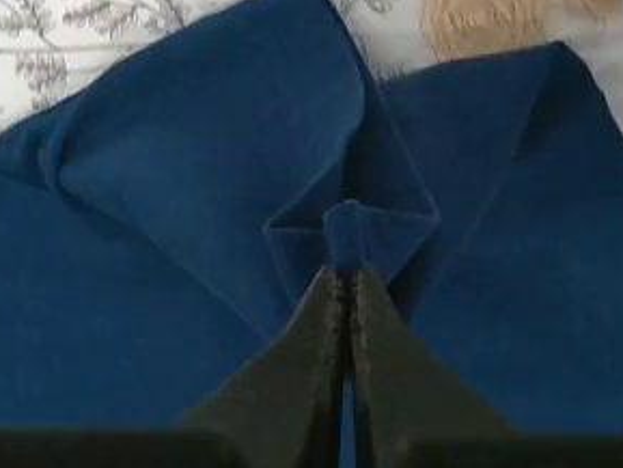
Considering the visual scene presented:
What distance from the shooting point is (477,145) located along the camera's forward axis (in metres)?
0.25

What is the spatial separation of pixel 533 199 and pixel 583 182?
0.66 inches

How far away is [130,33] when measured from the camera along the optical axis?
28.6 cm

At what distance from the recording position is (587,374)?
0.28 meters

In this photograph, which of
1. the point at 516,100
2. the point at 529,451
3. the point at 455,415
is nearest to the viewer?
the point at 529,451

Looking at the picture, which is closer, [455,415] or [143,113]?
[455,415]

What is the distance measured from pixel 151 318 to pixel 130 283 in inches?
0.56

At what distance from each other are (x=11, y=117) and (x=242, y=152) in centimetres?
9.8

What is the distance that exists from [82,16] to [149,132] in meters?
0.05

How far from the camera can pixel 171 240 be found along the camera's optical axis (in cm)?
25.9

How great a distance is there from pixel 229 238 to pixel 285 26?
70mm

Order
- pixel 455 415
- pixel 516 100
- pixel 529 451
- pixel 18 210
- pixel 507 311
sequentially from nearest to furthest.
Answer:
pixel 529 451 → pixel 455 415 → pixel 516 100 → pixel 507 311 → pixel 18 210

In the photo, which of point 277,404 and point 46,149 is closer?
point 277,404

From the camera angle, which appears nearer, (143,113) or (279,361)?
(279,361)

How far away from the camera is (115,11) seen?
0.936ft

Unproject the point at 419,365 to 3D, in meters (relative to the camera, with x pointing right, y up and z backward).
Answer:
(0.013, -0.015, -0.098)

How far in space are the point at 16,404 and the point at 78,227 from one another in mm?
69

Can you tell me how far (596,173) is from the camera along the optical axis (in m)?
0.27

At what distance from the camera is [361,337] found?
110 mm

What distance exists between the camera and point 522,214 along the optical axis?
0.895ft

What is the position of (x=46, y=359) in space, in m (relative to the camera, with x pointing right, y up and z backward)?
(-0.094, -0.044, -0.310)

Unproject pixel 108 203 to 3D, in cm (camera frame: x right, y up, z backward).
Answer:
(-6.5, 1.0, -27.7)

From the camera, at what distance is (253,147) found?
0.832 ft
